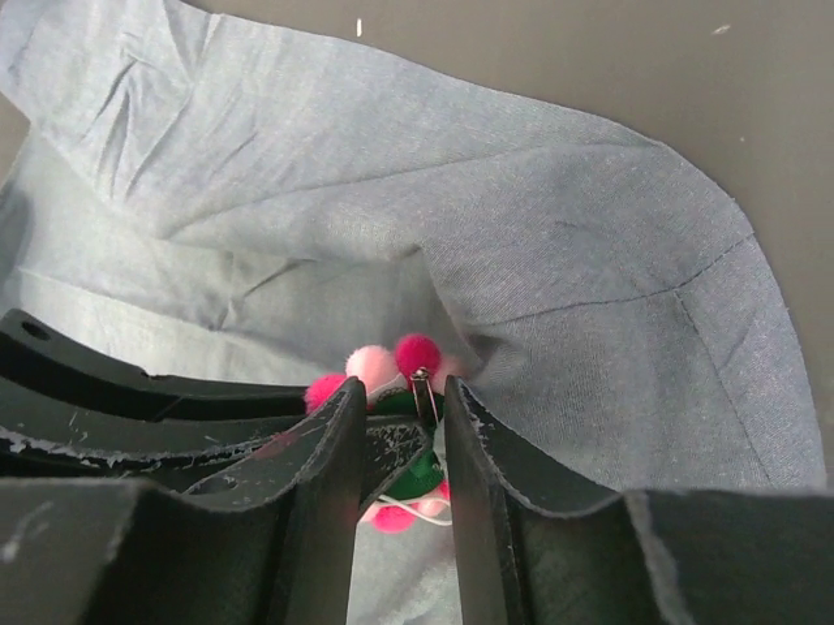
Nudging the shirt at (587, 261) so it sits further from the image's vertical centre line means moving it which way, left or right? right
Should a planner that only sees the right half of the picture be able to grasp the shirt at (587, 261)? yes
